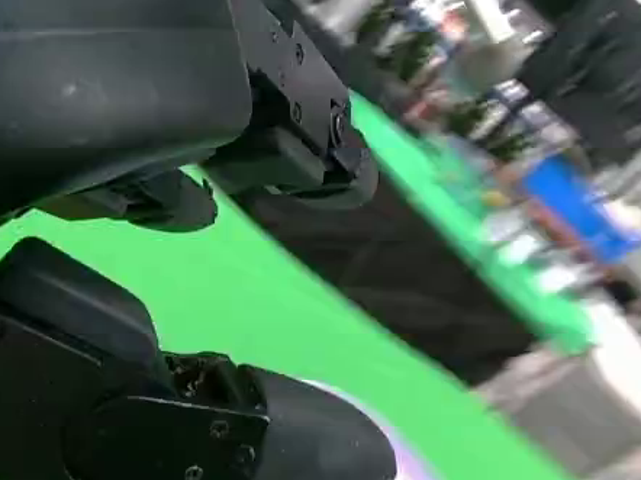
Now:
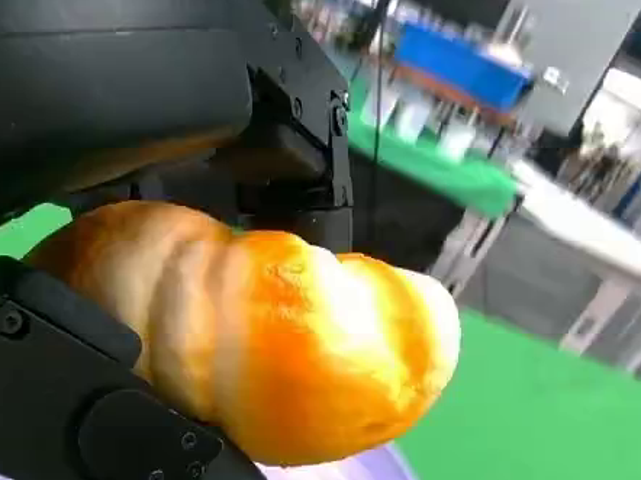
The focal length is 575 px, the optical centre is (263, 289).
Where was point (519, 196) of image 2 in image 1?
[592, 344]
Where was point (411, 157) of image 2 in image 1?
[507, 278]
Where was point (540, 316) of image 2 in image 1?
[571, 452]
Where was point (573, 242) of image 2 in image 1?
[626, 401]
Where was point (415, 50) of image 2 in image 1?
[543, 185]
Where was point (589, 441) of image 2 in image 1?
out of view
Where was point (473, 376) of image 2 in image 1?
out of view
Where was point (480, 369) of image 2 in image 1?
out of view
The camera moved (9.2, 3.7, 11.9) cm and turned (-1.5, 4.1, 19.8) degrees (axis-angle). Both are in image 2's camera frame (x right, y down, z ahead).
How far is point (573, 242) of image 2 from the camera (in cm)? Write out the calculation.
In image 1: (626, 401)
Lens distortion: small
Corrected for the turn = (626, 401) rotated by (1.5, -4.1, -19.8) degrees = (584, 265)
Shift in y = 265 − 242 = 23 px
Pixels from centre = 265 − 289 = -24 px
Depth = (focal length × move down − pixels from centre × move ahead) ÷ shift = (575 × 3.7 − (-24) × 11.9) ÷ 23 = (2127.5 − (-285.6)) ÷ 23 = 2413.1 ÷ 23 = 104.9 cm
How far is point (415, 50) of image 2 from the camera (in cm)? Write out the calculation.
In image 1: (543, 185)
Lens distortion: small
Corrected for the turn = (543, 185) rotated by (1.5, -4.1, -19.8) degrees = (444, 93)
Shift in y = 93 − 50 = 43 px
Pixels from centre = 93 − 289 = -196 px
Depth = (focal length × move down − pixels from centre × move ahead) ÷ shift = (575 × 3.7 − (-196) × 11.9) ÷ 43 = (2127.5 − (-2332.4)) ÷ 43 = 4459.9 ÷ 43 = 103.7 cm
